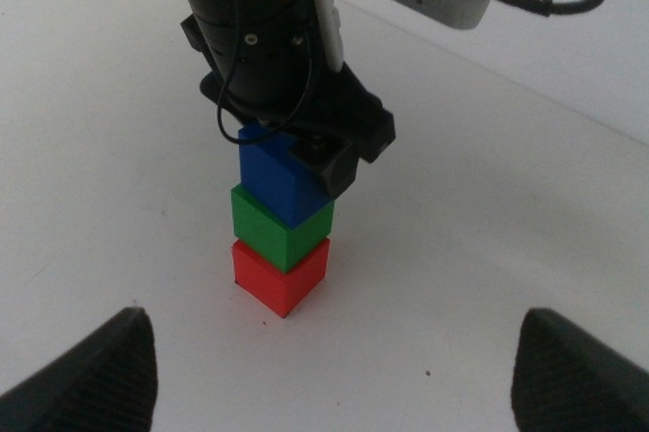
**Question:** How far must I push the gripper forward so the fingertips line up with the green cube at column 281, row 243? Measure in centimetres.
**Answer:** 23.6

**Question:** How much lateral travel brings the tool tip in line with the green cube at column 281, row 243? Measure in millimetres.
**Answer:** left: 21

